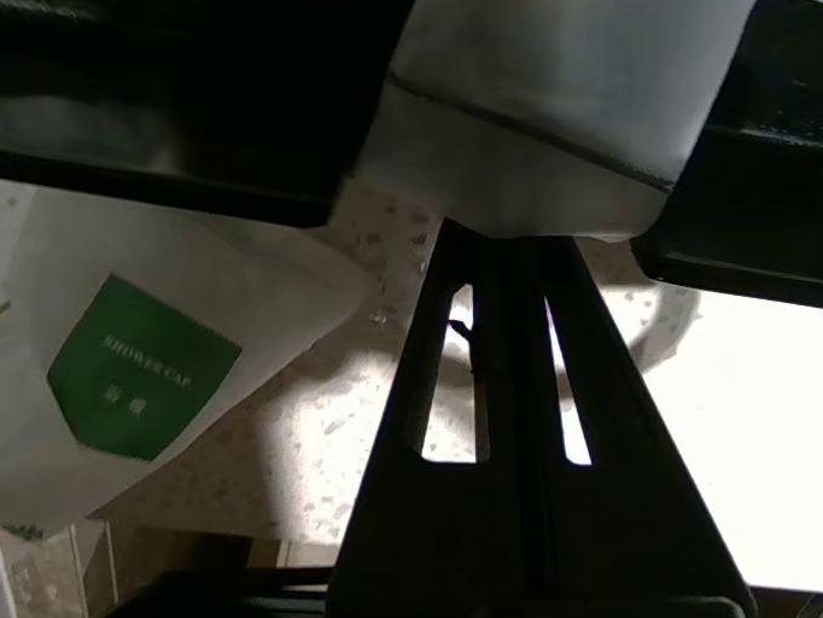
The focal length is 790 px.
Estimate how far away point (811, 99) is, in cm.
13.5
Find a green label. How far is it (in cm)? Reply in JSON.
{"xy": [142, 362], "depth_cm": 14.6}
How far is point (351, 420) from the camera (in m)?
0.198
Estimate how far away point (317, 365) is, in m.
0.187
